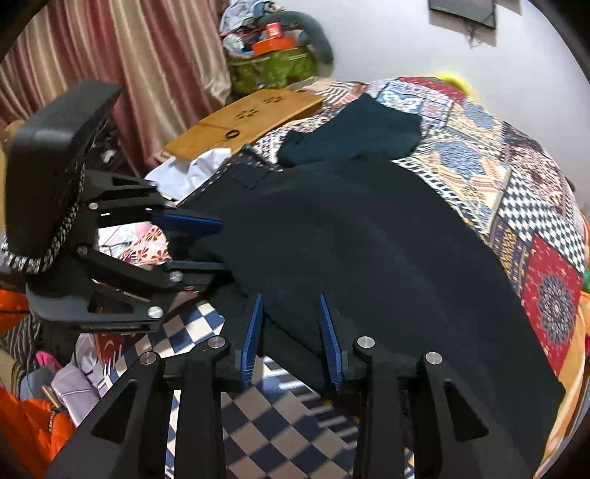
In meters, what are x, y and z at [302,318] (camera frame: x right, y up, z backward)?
(0.008, -0.041, -0.122)

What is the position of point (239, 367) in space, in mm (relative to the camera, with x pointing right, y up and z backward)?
(-16, -41, -67)

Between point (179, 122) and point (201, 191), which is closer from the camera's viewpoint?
point (201, 191)

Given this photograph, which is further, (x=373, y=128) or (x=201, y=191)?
(x=373, y=128)

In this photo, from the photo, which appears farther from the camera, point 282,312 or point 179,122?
point 179,122

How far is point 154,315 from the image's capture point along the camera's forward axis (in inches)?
3.91

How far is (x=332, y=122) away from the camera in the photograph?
466 mm

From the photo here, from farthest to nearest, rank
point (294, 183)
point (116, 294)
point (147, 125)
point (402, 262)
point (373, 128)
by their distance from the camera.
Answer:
point (147, 125) > point (373, 128) > point (294, 183) > point (402, 262) > point (116, 294)

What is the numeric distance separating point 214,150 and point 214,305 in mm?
459

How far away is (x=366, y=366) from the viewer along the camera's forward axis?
6.7 cm

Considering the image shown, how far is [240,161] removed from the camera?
0.416m

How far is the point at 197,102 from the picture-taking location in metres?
1.306

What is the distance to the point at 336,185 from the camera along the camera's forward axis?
0.215 meters

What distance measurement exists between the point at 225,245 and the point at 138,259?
0.233 metres

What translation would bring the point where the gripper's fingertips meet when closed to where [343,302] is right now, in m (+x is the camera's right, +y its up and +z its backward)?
(0.033, 0.001, -0.007)

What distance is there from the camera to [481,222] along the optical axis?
0.748 feet

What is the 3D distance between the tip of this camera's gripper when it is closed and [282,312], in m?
0.005

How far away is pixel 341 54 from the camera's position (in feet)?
3.803

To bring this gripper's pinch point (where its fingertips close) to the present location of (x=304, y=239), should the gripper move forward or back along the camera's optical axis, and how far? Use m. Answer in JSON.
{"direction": "forward", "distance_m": 0.042}

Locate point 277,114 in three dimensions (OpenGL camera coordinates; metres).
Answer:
(-0.032, 0.413, -0.631)

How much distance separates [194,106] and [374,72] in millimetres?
1286

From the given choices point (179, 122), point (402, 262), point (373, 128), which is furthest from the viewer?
point (179, 122)

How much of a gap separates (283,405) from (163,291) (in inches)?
3.54

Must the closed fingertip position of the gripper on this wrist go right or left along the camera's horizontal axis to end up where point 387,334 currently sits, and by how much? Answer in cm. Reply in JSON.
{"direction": "right", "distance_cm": 5.9}

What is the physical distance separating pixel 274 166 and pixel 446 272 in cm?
35.8

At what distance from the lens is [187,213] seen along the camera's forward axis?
0.161 meters

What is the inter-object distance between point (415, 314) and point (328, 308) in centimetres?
7.1
